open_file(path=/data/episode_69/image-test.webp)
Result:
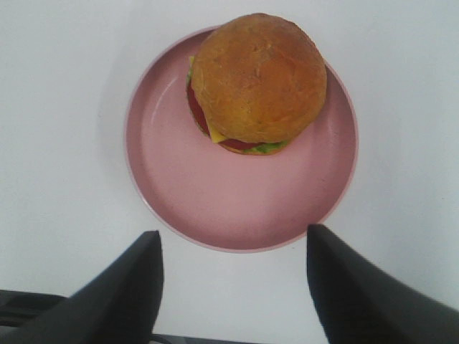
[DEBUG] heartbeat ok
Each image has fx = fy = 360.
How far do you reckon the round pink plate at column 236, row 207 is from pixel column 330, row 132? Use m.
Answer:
about 0.113 m
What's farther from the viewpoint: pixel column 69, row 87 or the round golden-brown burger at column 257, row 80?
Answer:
pixel column 69, row 87
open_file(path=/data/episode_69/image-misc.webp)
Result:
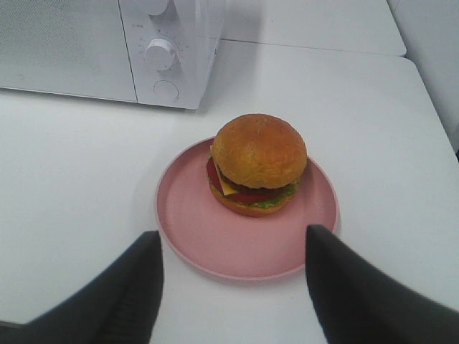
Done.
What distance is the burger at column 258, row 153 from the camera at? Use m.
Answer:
about 0.368 m
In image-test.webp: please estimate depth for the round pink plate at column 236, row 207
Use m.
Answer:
about 0.334 m
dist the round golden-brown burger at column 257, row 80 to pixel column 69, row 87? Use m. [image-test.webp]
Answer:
about 0.199 m
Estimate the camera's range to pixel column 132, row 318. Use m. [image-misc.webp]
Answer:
about 0.087 m
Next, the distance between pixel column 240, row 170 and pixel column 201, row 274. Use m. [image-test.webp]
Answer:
about 0.103 m
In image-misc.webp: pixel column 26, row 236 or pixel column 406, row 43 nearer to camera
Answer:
pixel column 26, row 236
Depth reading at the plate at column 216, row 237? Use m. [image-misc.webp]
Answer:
about 0.400 m
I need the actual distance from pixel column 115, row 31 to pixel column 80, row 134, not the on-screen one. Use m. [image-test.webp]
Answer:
about 0.108 m
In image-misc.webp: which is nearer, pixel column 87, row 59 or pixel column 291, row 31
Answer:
pixel column 87, row 59
